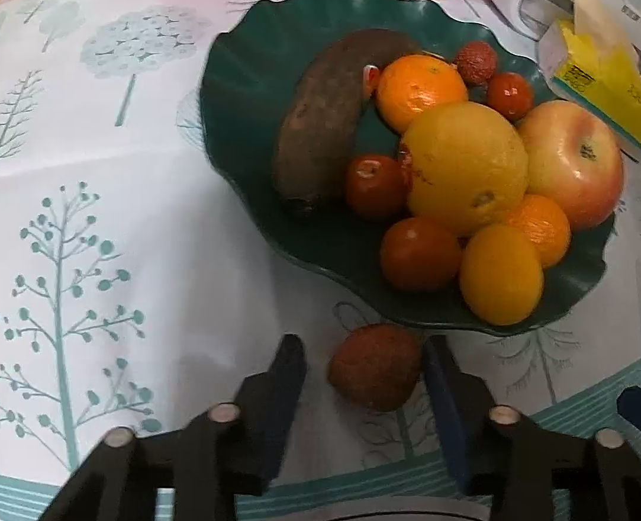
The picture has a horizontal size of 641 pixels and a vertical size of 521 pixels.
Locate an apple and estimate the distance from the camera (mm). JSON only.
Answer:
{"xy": [574, 161], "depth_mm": 132}

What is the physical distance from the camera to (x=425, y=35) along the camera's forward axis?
221 mm

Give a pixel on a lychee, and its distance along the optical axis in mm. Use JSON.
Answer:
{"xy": [376, 366], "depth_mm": 108}

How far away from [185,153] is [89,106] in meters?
0.073

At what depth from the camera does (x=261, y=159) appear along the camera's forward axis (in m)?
0.137

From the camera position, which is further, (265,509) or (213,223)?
(213,223)

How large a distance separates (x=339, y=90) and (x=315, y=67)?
1.9 centimetres

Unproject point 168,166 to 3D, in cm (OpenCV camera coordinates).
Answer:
(-7.0, -4.2, 15.2)

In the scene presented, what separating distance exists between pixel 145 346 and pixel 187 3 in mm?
237

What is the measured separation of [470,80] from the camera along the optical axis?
7.93 inches

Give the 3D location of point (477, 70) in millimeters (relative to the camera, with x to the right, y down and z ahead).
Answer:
(98, -122, 195)

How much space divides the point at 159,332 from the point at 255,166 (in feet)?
0.235

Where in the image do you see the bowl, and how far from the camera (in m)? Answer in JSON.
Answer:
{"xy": [321, 10], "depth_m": 0.197}

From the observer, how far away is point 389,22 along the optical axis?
0.214 m

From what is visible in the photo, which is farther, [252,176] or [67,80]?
[67,80]

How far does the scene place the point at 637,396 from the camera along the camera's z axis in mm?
126

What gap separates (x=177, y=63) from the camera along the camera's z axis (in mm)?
179

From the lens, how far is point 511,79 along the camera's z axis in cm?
18.8

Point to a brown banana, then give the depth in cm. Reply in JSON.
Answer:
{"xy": [325, 113], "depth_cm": 13.4}

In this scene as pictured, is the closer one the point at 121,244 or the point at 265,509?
the point at 265,509

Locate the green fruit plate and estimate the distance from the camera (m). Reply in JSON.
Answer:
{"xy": [242, 90], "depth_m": 0.154}

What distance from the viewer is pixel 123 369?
0.382ft

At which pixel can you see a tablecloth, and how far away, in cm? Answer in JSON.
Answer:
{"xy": [65, 119], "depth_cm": 15.1}
